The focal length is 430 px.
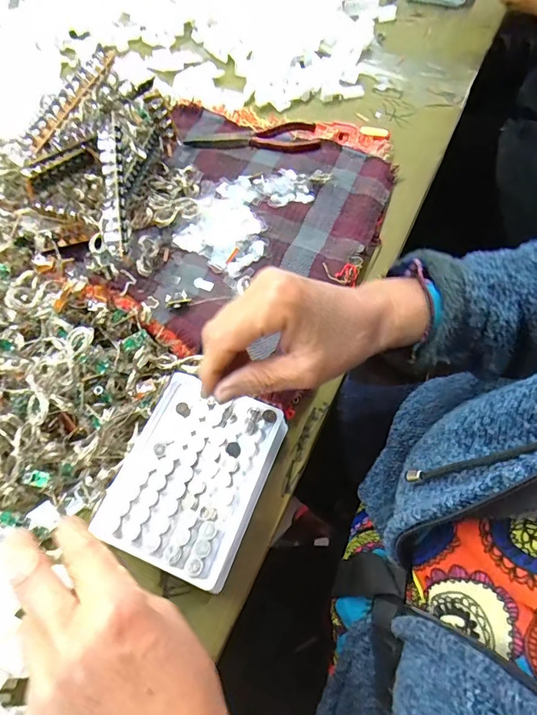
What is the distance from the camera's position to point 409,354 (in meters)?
0.302

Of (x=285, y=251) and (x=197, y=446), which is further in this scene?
(x=285, y=251)

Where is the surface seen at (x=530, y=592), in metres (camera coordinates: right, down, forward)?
(0.110, 0.099, 0.180)

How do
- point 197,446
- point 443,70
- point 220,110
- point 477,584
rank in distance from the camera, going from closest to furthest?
1. point 477,584
2. point 197,446
3. point 220,110
4. point 443,70

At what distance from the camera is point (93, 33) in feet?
2.186

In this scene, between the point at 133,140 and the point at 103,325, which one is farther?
the point at 133,140

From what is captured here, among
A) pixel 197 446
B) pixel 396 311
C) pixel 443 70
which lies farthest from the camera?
pixel 443 70

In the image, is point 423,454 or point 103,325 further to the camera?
point 103,325

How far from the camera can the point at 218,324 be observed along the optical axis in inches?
9.83

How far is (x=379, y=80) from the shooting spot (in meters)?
0.602

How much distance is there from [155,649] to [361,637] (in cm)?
19.8

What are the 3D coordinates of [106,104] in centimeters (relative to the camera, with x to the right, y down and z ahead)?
(-15.9, -25.0, 42.1)

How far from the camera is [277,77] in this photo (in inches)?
22.96

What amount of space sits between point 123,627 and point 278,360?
0.153 metres

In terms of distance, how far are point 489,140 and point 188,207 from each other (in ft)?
1.872

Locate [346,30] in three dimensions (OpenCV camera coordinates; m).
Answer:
(0.115, -0.485, 0.632)

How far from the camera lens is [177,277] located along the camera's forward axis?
410 millimetres

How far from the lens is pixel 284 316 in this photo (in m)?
0.230

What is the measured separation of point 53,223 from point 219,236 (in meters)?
0.159

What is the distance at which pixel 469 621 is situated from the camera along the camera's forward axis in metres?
0.224

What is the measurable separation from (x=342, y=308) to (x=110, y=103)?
0.343 m

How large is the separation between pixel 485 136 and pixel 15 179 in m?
0.712

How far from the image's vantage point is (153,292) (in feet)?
1.239
